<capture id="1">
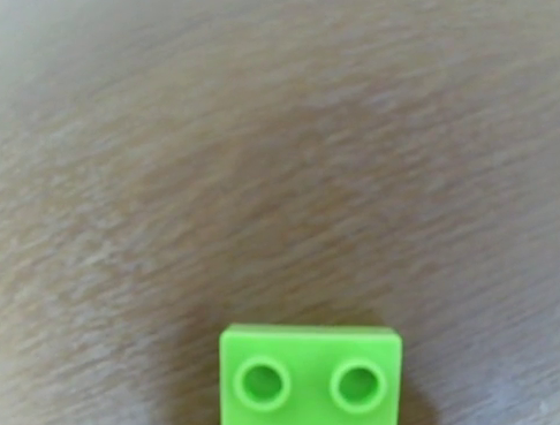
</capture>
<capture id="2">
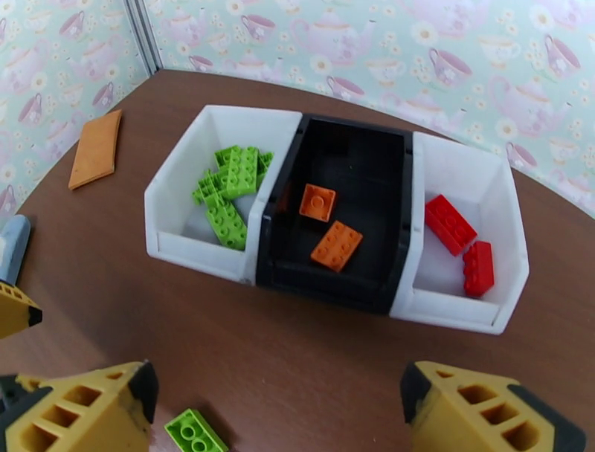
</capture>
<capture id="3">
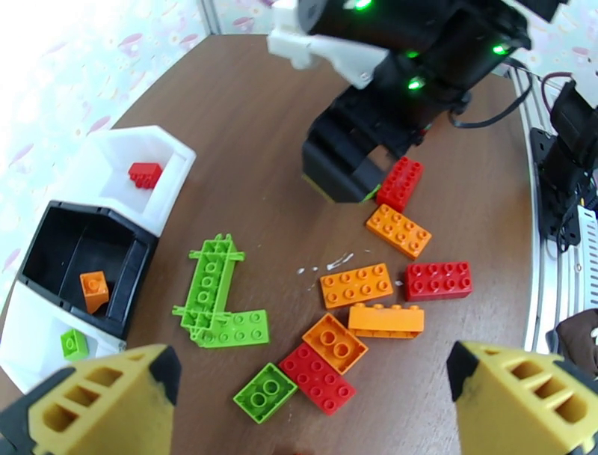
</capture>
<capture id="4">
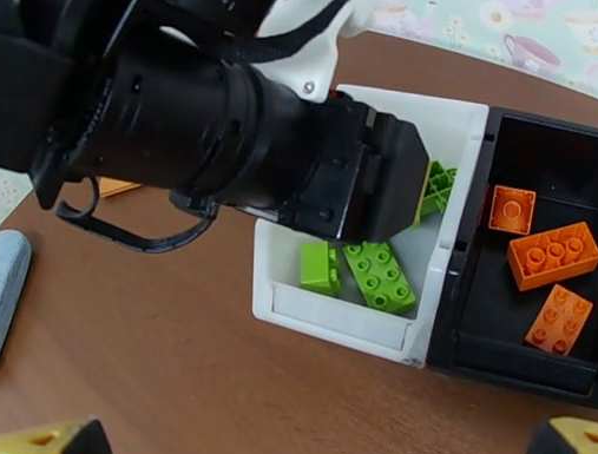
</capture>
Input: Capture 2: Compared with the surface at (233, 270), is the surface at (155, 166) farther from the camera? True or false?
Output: True
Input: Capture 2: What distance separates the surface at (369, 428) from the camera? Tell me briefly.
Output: 0.219m.
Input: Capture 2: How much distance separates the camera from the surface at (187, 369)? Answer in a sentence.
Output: The depth is 0.258m.
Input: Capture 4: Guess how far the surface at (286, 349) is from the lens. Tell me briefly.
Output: 0.341m or so.
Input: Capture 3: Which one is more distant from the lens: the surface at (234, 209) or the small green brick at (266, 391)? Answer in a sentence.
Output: The surface at (234, 209) is the more distant one.
